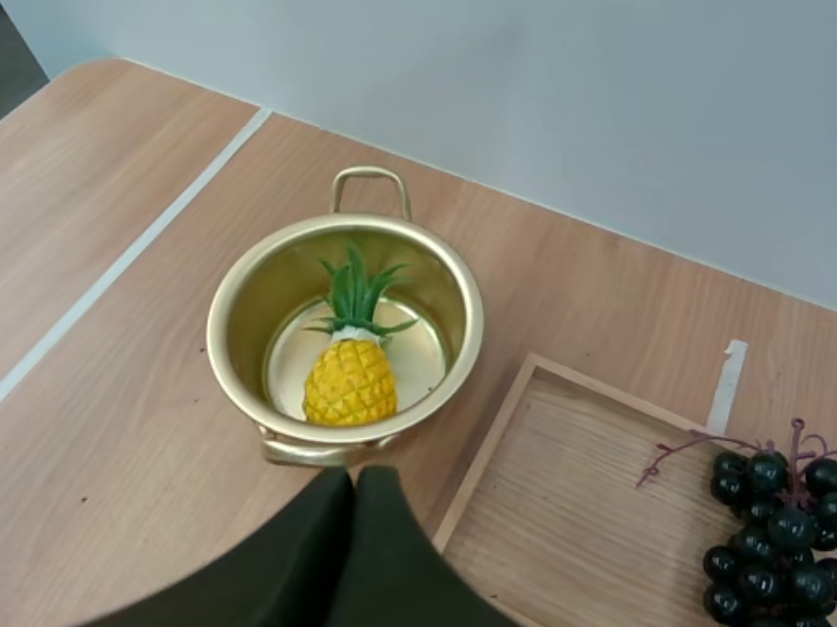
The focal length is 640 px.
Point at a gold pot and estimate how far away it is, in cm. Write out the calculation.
Location: (262, 348)
Opposite edges: (238, 406), (447, 246)
Size in the image = √((447 - 238)² + (406 - 246)²) = 263 px
Physical size ≈ 16.2 cm
Distance from the camera = focal length × physical size / size in the image = 640 × 16.2 / 263 = 39.4 cm
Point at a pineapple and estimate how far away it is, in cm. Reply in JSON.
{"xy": [350, 387], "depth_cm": 37.2}
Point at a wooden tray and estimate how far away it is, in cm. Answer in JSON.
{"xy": [587, 557], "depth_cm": 37.0}
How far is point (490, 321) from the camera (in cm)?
46.9
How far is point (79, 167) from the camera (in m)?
0.56
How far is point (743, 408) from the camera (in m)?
0.43
